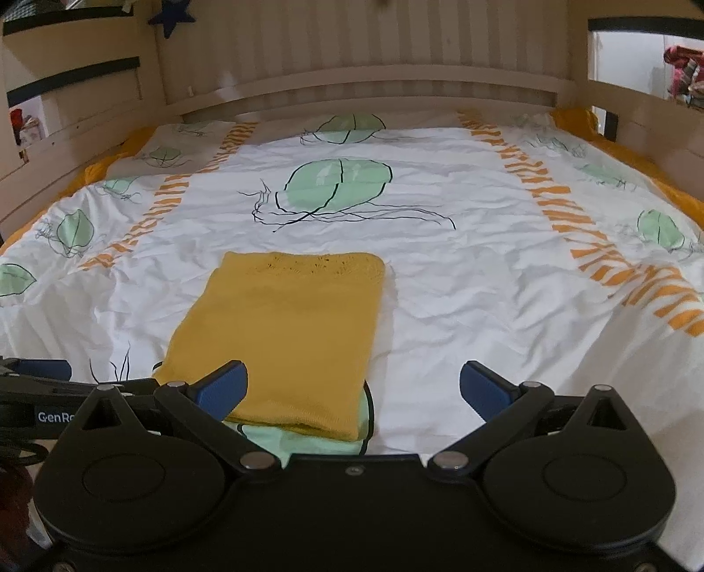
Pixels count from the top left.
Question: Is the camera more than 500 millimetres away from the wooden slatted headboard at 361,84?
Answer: yes

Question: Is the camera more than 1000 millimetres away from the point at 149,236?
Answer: no

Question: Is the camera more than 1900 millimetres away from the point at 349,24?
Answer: no

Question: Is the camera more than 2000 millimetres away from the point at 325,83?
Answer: no

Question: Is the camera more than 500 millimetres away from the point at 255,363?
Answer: no

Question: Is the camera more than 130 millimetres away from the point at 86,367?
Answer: yes

